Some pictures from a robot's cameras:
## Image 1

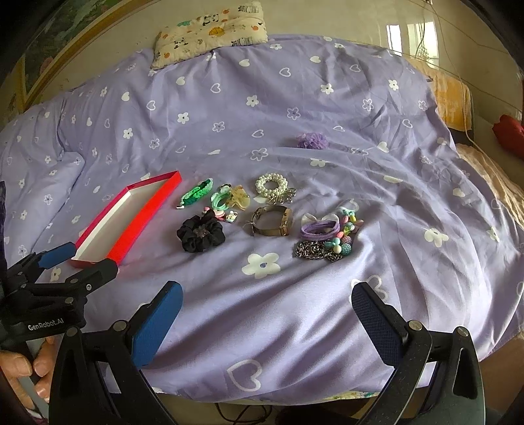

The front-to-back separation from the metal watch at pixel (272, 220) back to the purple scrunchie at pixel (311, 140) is 147 mm.
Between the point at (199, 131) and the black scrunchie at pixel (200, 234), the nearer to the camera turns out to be the black scrunchie at pixel (200, 234).
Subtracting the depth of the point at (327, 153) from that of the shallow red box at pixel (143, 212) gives -95 mm.
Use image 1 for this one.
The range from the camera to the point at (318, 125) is 546 mm.
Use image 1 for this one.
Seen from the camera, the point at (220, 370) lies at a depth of 148 mm.
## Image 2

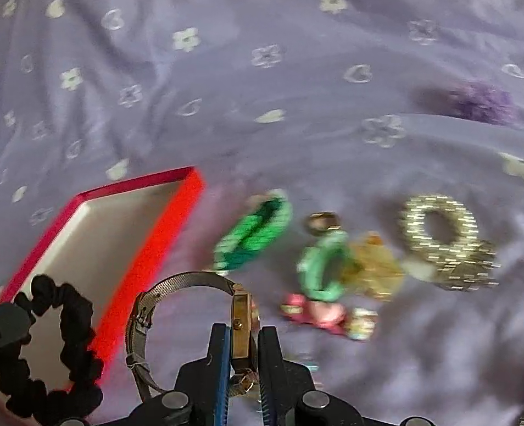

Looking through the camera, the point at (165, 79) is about 522 mm away.
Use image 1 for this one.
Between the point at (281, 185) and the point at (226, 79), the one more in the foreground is the point at (281, 185).
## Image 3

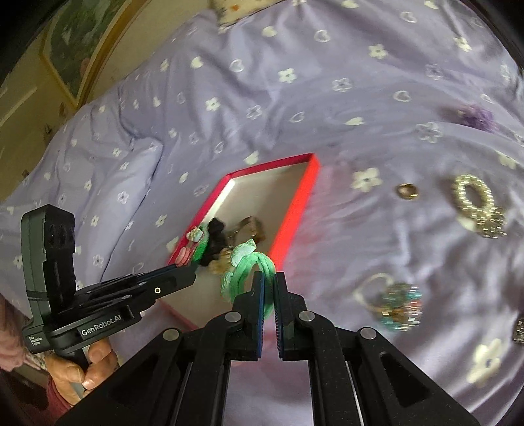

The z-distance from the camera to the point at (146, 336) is 240 mm.
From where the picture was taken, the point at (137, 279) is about 163 mm away.
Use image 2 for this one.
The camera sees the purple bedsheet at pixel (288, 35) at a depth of 474 mm.
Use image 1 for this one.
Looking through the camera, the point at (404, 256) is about 197 mm away.
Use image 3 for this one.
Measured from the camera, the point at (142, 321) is 271 mm away.
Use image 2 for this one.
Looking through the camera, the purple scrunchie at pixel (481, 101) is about 290 mm away.
